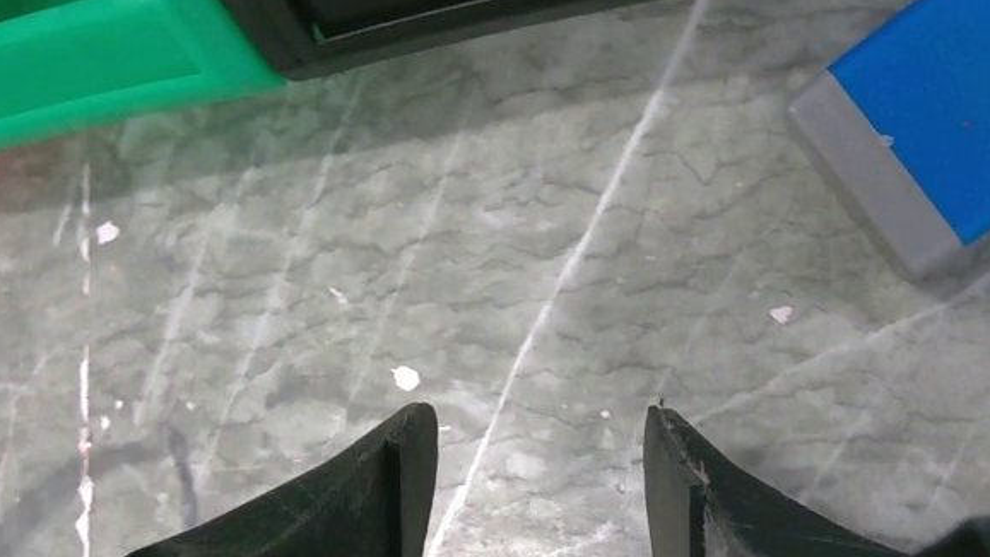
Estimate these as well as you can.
Operator: Scanning the gripper right-to-left across the camera view, does it line up with the blue eraser after or before crossing where it is now?
Robot: before
Operator: Would shoving the blue eraser rightward bring it closer to the middle of the picture?
Robot: no
